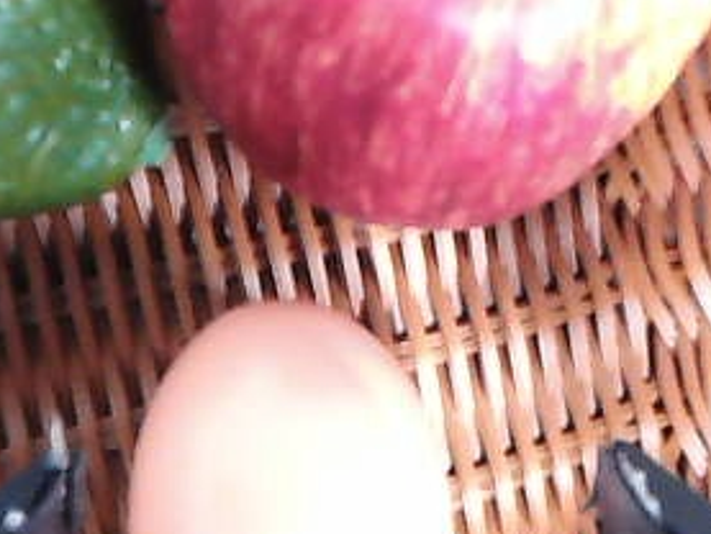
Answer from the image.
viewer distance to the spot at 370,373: 15.4 cm
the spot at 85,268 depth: 18.6 cm
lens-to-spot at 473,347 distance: 19.1 cm
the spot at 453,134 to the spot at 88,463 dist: 8.7 cm
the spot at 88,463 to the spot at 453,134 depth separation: 5.4 cm
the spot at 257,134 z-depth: 14.3 cm
